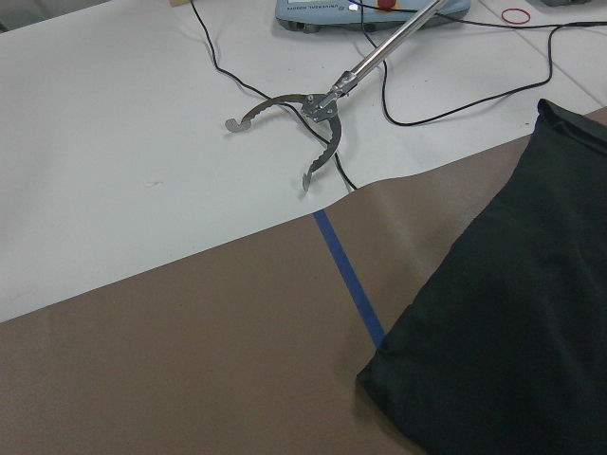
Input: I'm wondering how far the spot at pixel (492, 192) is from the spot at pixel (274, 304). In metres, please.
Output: 0.205 m.
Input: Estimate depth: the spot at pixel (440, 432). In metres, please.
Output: 0.272 m.
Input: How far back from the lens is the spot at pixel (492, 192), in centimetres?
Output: 37.2 cm.
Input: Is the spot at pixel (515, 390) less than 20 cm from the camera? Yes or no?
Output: No.
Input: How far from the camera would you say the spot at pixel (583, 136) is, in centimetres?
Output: 37.8 cm.
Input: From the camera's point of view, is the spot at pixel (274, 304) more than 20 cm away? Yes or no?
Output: Yes.
